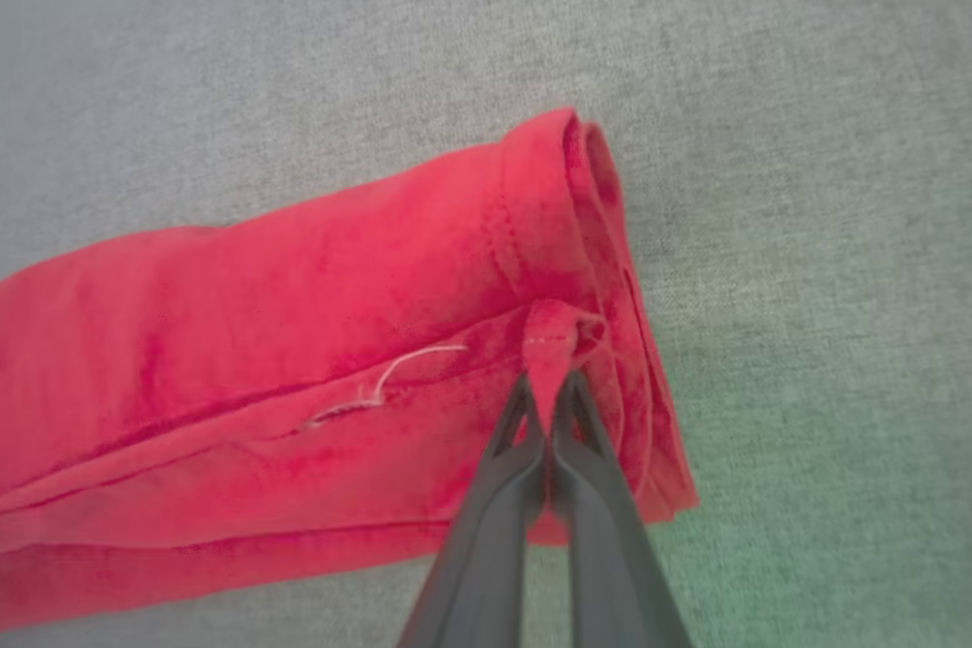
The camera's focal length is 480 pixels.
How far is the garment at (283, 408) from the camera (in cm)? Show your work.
Physical size: about 9.5 cm
Edge pixels: (252, 219), (311, 575)
Size in pixels = sqrt((311 - 252)^2 + (575 - 219)^2) = 361 px
Depth = focal length * physical size / size in pixels = 480 * 9.5 / 361 = 12.6 cm
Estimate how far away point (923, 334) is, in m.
0.104
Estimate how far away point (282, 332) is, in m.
0.113
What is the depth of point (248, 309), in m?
0.116
